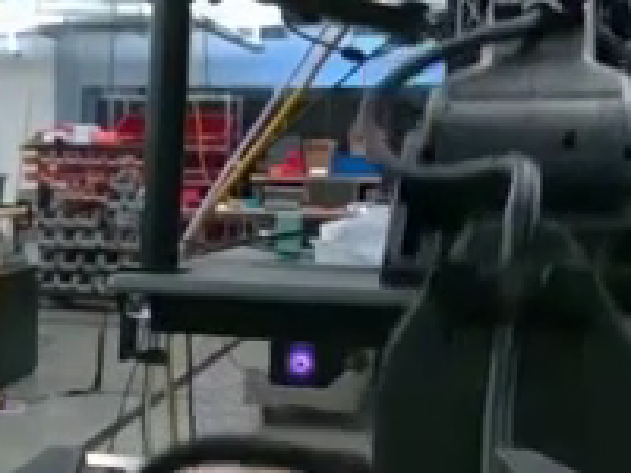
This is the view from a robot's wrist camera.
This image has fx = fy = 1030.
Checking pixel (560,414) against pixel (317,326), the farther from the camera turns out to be pixel (317,326).
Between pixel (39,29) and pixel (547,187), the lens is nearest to pixel (547,187).
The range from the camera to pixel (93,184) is 4.420 meters.
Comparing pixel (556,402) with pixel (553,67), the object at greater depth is pixel (553,67).
